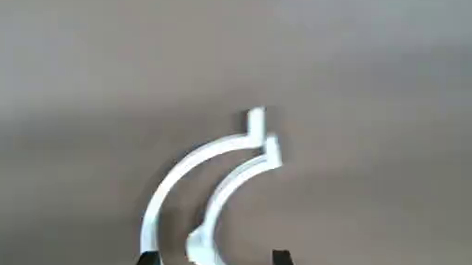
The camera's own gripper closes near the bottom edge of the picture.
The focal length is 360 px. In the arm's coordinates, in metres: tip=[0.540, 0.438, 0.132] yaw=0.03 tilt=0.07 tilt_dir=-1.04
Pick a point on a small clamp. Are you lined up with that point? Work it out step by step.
Small clamp: pixel (229, 183)
Going straight down, the gripper lands at: (222, 185)
Gap right in the picture ≈ 0.005 m
Gap up in the picture ≈ 0.002 m
Picture right, in the arm's axes = (cos(yaw), sin(yaw)) = (cos(0.03), sin(0.03)) = (1.000, 0.030)
Picture up, in the arm's axes = (-sin(yaw), cos(yaw)) = (-0.030, 1.000)
Move = gap right × picture right + gap up × picture up = 0.005 × (1.000, 0.030) + 0.002 × (-0.030, 1.000) = (0.005, 0.002) m
New position = tip + move = (0.540, 0.438) + (0.005, 0.002) = (0.545, 0.440) m
Distance to move = √(0.005² + 0.002²) = 0.005 m
Lined up (within 0.02 m)? 0.005 < 0.02, so yes
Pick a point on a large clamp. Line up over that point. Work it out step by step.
Large clamp: pixel (157, 200)
Going straight down, the gripper lands at: (222, 185)
Gap right in the picture ≈ -0.047 m
Gap up in the picture ≈ -0.010 m
Picture right, in the arm's axes = (cos(yaw), sin(yaw)) = (cos(0.03), sin(0.03)) = (1.000, 0.030)
Picture up, in the arm's axes = (-sin(yaw), cos(yaw)) = (-0.030, 1.000)
Move = gap right × picture right + gap up × picture up = -0.047 × (1.000, 0.030) + (-0.010) × (-0.030, 1.000) = (-0.047, -0.011) m
New position = tip + move = (0.540, 0.438) + (-0.047, -0.011) = (0.493, 0.427) m
Distance to move = √((-0.047)² + (-0.011)²) = 0.048 m
Lined up before the move (within 0.02 m)? 0.048 ≥ 0.02, so no
